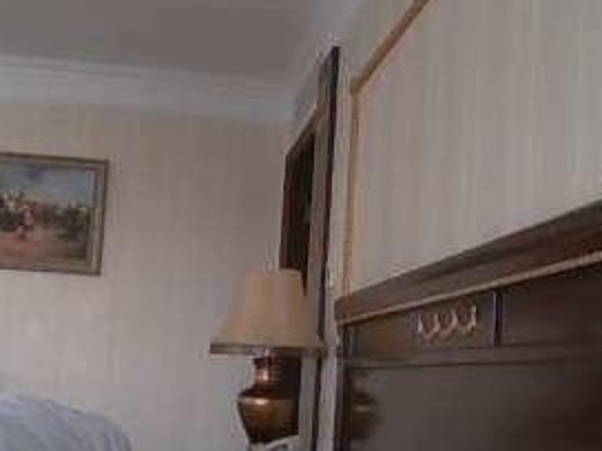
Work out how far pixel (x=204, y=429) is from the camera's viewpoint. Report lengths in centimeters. Maybe 430.6 cm.
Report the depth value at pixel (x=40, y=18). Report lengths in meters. 3.942 m.
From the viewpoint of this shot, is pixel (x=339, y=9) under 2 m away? no
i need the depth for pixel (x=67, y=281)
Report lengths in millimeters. I'd say 4317 mm.
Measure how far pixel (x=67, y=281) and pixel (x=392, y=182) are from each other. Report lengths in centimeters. roughly 231.9 cm
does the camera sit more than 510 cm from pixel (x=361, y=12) no
